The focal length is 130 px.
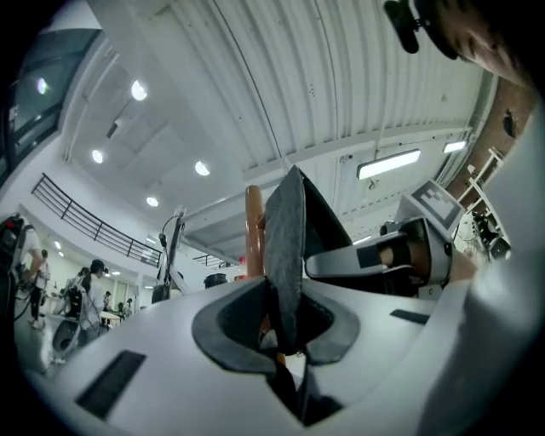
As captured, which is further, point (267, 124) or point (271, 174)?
point (271, 174)

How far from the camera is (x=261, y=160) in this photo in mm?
1405

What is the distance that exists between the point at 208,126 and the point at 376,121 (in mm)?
1891

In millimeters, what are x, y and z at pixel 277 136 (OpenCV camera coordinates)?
(48, -838, 1210)

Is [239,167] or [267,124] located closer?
[267,124]

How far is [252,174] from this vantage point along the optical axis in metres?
1.412

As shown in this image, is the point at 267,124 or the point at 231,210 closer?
the point at 231,210

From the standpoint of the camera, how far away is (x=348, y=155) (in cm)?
149.4

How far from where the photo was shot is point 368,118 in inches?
42.70

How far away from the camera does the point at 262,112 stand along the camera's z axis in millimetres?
988

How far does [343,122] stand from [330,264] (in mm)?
1672

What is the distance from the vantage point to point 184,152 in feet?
5.051

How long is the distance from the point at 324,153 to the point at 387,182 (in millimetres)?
1973

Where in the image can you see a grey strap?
(285, 239)

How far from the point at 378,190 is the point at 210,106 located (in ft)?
10.359

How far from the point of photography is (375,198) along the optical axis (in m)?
2.532

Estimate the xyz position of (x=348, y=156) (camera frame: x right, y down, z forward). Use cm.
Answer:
(103.4, -82.9, 150.5)

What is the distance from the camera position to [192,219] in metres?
0.532
